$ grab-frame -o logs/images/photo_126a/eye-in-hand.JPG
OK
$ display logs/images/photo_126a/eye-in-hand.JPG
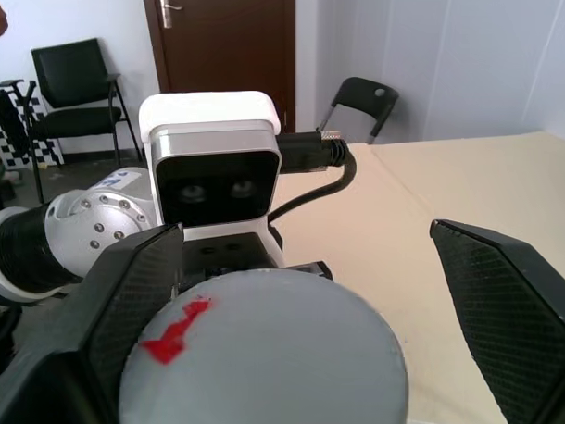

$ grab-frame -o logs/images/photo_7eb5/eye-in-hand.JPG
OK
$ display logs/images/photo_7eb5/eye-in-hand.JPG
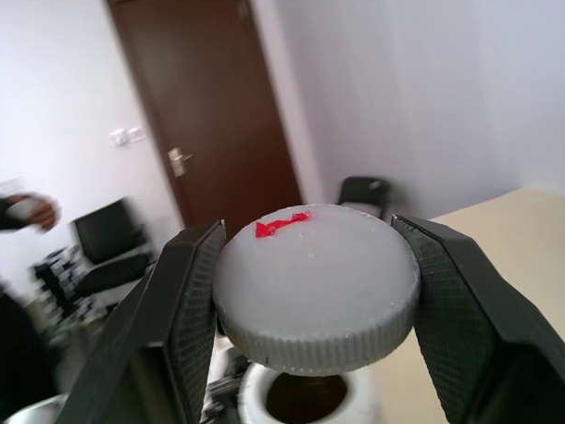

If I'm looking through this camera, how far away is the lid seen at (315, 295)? about 3.1 inches
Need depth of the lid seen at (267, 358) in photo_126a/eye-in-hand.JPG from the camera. about 2.6 inches
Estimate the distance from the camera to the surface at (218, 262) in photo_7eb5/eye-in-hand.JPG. about 3.6 inches
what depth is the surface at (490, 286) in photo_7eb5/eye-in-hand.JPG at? about 2.6 inches
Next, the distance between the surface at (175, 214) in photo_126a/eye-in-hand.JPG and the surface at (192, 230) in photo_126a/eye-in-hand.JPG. about 0.5 inches
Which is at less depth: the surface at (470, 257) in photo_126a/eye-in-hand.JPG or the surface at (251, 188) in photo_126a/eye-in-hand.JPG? the surface at (470, 257) in photo_126a/eye-in-hand.JPG
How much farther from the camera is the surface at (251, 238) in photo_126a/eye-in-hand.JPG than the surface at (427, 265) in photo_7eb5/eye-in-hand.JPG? 2.7 inches
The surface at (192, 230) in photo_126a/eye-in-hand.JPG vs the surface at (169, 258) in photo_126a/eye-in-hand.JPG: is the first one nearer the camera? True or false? false
